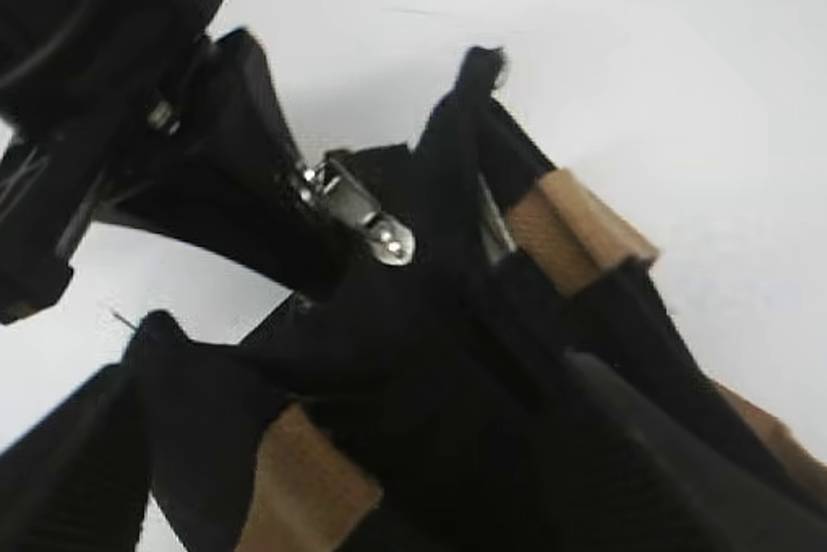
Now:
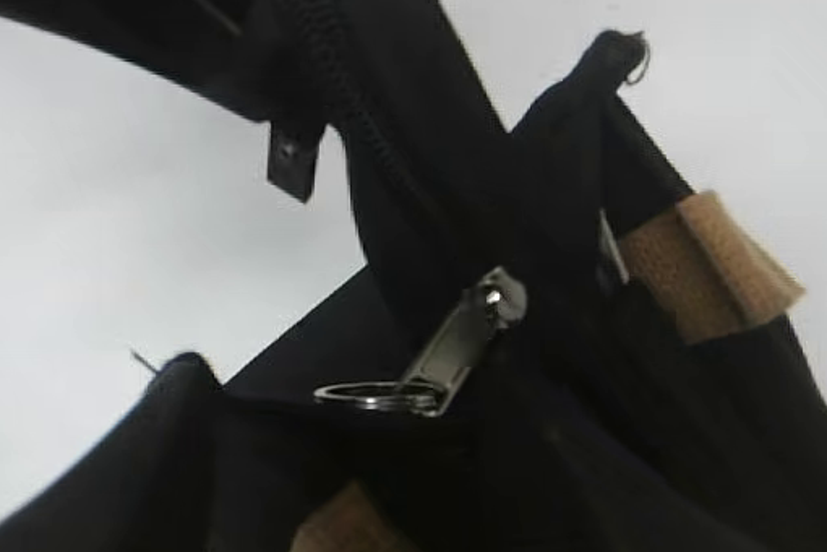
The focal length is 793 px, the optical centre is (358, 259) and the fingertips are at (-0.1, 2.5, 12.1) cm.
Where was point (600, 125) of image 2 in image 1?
[474, 121]
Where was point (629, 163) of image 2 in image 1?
[503, 149]
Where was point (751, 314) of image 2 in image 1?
[600, 261]
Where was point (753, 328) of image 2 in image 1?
[605, 274]
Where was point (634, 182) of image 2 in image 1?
[508, 165]
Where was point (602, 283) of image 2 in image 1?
[489, 249]
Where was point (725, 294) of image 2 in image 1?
[581, 249]
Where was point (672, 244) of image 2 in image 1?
[538, 213]
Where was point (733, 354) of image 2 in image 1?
[594, 296]
